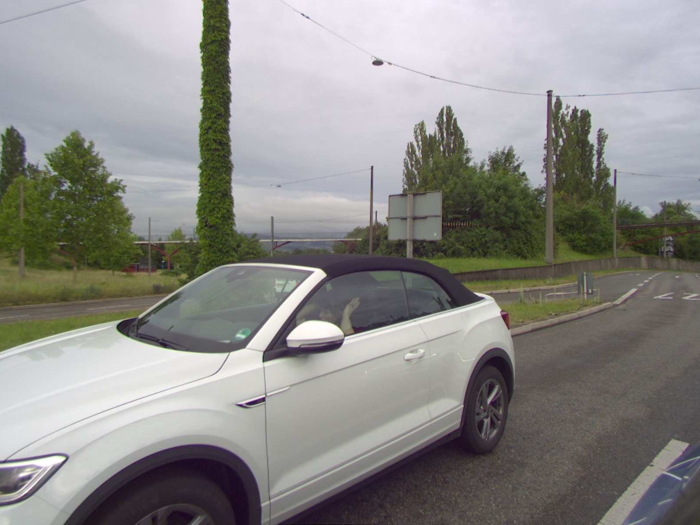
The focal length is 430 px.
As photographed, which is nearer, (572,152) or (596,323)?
(596,323)

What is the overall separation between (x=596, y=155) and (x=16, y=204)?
8822 centimetres

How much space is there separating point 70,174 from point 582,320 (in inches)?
1162

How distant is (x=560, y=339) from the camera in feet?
28.2

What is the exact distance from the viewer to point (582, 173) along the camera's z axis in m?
76.6

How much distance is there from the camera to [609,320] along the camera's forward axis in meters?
11.2

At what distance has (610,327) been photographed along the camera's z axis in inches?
403

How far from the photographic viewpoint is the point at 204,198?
1394cm

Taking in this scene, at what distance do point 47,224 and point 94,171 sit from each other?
177 inches

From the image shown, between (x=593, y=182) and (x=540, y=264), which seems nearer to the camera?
(x=540, y=264)

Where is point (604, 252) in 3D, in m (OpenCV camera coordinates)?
(31.03, -1.21, 54.80)

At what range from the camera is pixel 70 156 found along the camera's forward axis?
27.2 meters

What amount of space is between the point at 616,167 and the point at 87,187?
56247mm

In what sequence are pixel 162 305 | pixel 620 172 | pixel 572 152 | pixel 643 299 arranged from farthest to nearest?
pixel 572 152 → pixel 620 172 → pixel 643 299 → pixel 162 305

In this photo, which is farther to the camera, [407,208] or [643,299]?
[643,299]

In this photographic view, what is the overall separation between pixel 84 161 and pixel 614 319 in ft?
101

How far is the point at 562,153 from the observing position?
2664 inches

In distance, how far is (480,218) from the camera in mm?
33457

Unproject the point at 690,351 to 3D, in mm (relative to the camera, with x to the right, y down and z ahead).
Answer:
(5580, 1407, 7455)

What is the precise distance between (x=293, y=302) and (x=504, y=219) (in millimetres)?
31399

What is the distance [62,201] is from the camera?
2747cm

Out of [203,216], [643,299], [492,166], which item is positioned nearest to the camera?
[203,216]

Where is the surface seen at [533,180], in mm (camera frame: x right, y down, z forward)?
(14277, -6180, 34737)
